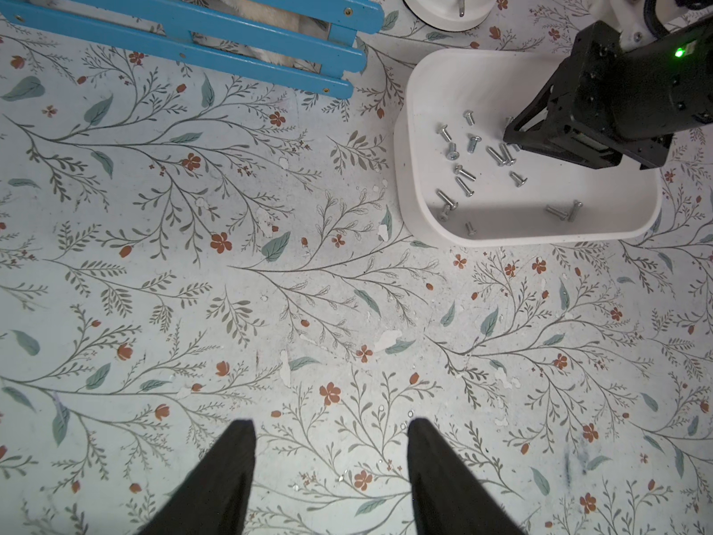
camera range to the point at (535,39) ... 365 mm
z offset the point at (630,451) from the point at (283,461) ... 83 mm
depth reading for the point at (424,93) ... 302 mm
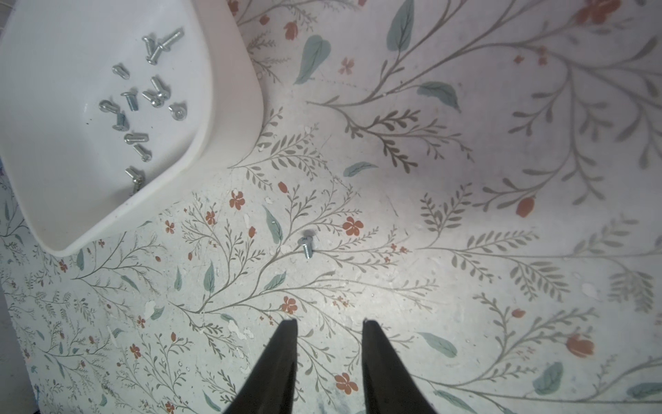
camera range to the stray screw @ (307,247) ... 179 mm
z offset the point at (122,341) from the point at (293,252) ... 111 mm
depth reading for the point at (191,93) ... 202 mm
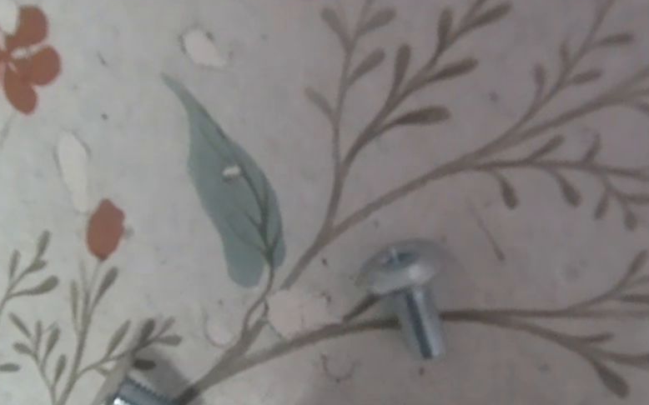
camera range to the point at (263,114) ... 88 mm
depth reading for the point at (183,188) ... 92 mm
